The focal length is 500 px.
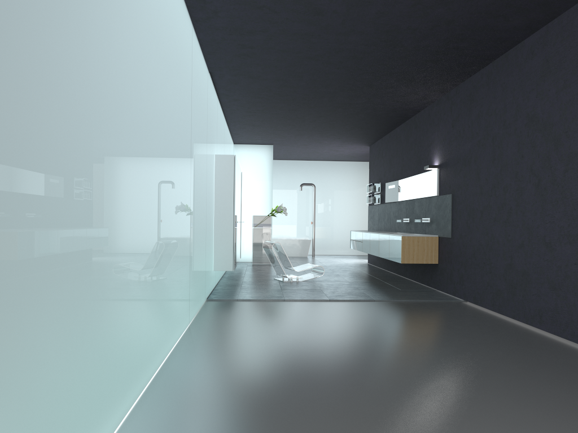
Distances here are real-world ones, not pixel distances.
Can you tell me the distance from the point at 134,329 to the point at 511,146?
227 inches

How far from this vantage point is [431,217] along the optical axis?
1019 centimetres

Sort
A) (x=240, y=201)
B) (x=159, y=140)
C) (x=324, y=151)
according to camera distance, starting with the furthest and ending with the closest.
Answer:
(x=324, y=151), (x=240, y=201), (x=159, y=140)

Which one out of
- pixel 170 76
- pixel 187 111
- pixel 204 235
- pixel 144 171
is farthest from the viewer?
pixel 204 235

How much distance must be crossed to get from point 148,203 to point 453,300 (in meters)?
6.26

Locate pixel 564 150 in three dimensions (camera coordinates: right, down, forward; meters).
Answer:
(3.18, -0.89, 5.79)

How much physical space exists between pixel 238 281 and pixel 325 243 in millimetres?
9533

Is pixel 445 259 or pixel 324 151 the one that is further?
pixel 324 151

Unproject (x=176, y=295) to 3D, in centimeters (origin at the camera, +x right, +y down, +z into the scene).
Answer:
(-120, 72, 533)

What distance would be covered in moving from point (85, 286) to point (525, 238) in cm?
581

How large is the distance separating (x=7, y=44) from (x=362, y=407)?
3066 mm

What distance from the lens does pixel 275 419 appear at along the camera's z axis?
11.0 feet

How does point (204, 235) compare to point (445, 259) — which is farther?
point (445, 259)

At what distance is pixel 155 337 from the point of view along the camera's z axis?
4.28 m

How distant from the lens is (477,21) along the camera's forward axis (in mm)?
6096

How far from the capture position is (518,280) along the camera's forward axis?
22.2ft

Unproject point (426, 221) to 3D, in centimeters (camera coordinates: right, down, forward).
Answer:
(288, -12, 1047)

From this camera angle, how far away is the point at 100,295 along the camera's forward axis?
2.79 m

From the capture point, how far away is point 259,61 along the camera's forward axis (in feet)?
25.3

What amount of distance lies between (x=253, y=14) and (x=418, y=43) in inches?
93.8

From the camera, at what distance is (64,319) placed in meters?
2.27

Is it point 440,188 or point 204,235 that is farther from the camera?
point 440,188

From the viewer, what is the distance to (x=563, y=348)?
5.41 m
